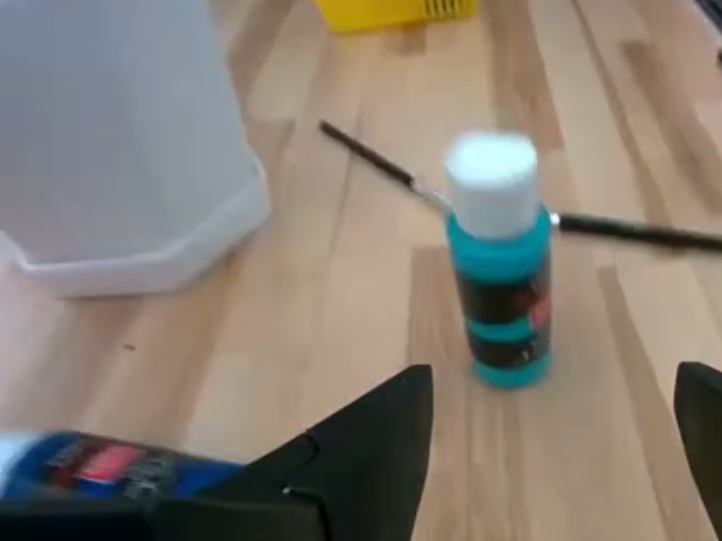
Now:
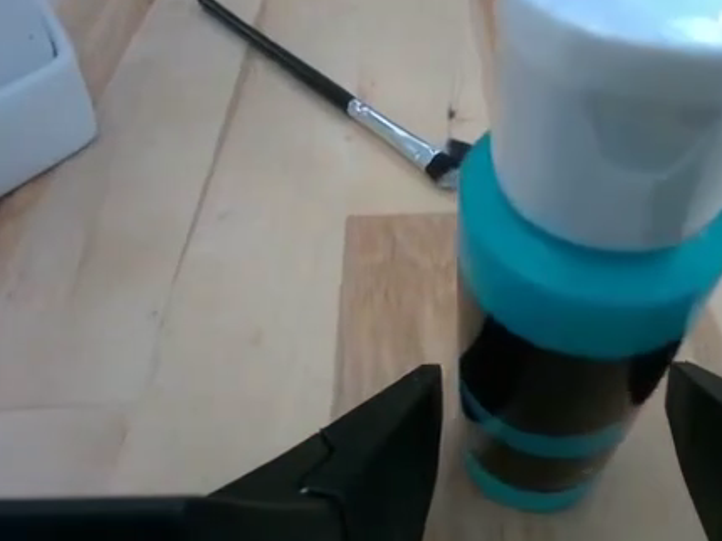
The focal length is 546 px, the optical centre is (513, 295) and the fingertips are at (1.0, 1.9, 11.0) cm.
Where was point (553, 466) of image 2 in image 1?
[509, 347]
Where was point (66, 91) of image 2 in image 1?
[260, 191]
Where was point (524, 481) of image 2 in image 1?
[499, 362]
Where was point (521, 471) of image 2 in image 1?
[494, 353]
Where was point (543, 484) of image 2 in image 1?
[510, 362]
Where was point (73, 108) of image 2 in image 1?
[261, 199]
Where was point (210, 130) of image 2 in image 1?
[333, 202]
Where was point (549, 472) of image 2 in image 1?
[510, 352]
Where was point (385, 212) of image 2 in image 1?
[434, 243]
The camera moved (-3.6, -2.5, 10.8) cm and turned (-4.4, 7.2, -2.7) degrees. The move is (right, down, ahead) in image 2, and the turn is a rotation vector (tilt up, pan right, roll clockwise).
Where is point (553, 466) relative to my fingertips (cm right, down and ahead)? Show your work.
Match in image 1: (509, 347)
Lens distortion: small
With the camera's turn undone = (509, 347) rotated by (4.4, -7.2, 2.7) degrees = (439, 303)
Disparity in y = 303 - 466 = -163 px
Pixels from centre = 303 - 295 = 8 px
Depth = (focal length × move down - pixels from centre × move ahead) / disparity = (546 × (-2.5) - 8 × 10.8) / (-163) = (-1365 - 86.4) / (-163) = -1451.4 / (-163) = 8.9 cm
Right of the camera = (x - centre x) × depth / focal length = (553 - 513) × 8.9 / 546 = 0.7 cm
Down from the camera = (y - centre y) × depth / focal length = (466 - 295) × 8.9 / 546 = 2.8 cm
Offset = (right, down, depth) - fingertips = (0.7, 2.8, 8.9) - (1.0, 1.9, 11.0) = (-0.3, 0.9, -2.1) cm
Between the fingers? yes
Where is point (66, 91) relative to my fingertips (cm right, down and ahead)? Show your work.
Match in image 1: (260, 191)
Lens distortion: small
With the camera's turn undone = (260, 191) rotated by (4.4, -7.2, 2.7) degrees = (172, 123)
Disparity in x = 172 - 66 = 106 px
Pixels from centre = 172 - 513 = -341 px
Depth = (focal length × move right - pixels from centre × move ahead) / disparity = (546 × (-3.6) - (-341) × 10.8) / 106 = (-1965.6 - (-3682.8)) / 106 = 1717.2 / 106 = 16.2 cm
Right of the camera ≈ -13.5 cm
Down from the camera ≈ -6.1 cm
Offset = (right, down, depth) - fingertips = (-13.5, -6.1, 16.2) - (1.0, 1.9, 11.0) = (-14.5, -8.0, 5.2) cm
Between the fingers? no
